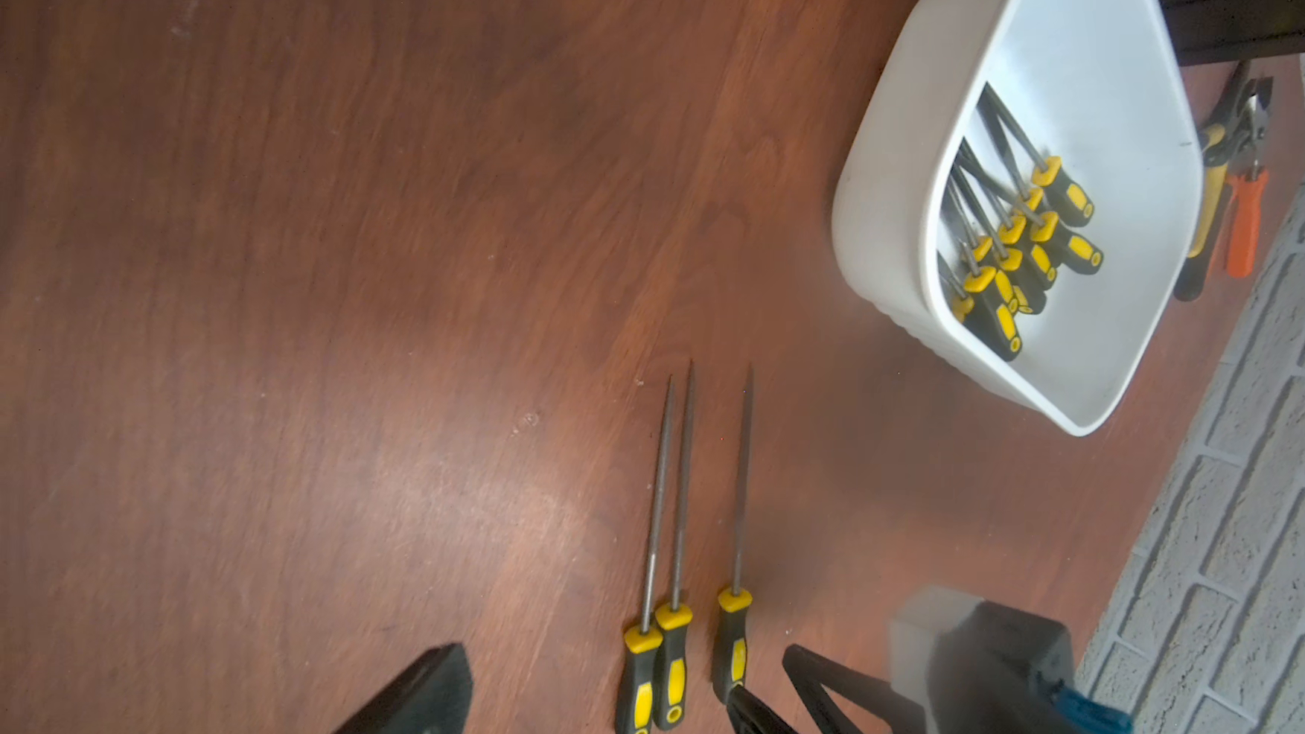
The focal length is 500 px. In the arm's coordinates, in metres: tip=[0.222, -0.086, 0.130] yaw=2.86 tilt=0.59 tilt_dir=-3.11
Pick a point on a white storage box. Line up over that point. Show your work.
White storage box: at (1044, 22)
Spot straight below the gripper: (537, 433)
Gap right in the image ≈ 0.248 m
Gap up in the image ≈ 0.157 m
Image right, in the arm's axes = (cos(yaw), sin(yaw)) = (cos(2.86), sin(2.86)) = (-0.961, 0.278)
Image up, in the arm's axes = (-sin(yaw), cos(yaw)) = (-0.278, -0.961)
Move = gap right × image right + gap up × image up = 0.248 × (-0.961, 0.278) + 0.157 × (-0.278, -0.961) = (-0.282, -0.082) m
Goal = tip + move = (0.222, -0.086) + (-0.282, -0.082) = (-0.060, -0.168) m
Length of the move = √((-0.282)² + (-0.082)²) = 0.294 m
Lined up before the move (within 0.02 m)? 0.294 ≥ 0.02, so no
